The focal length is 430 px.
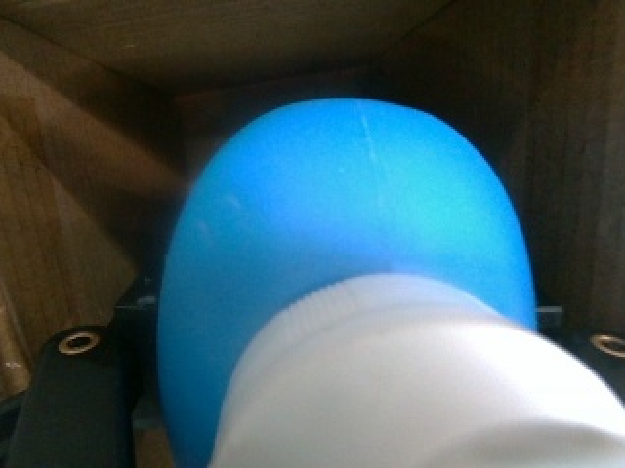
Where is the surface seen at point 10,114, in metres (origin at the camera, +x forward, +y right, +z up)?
(0.070, -0.053, 0.021)

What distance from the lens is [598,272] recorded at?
0.246ft

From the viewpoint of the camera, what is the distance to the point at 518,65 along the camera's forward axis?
8.8 centimetres

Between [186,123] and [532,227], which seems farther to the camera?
[186,123]

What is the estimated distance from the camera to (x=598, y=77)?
0.07 metres

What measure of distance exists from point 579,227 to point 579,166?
11mm

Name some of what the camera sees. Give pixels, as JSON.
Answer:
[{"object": "white ribbed cap", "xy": [409, 381]}]

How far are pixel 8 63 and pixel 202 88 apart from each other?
125 mm

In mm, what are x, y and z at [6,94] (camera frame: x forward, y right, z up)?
(69, -53, 24)

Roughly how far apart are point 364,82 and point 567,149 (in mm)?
132

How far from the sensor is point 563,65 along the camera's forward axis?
3.05 inches

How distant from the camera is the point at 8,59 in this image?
0.07m

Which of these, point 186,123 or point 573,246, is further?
point 186,123

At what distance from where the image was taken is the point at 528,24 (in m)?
0.08

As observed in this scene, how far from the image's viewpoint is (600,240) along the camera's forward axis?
2.98 inches

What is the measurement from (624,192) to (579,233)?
0.040 feet

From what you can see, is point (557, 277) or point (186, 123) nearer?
point (557, 277)

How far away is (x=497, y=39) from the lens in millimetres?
93
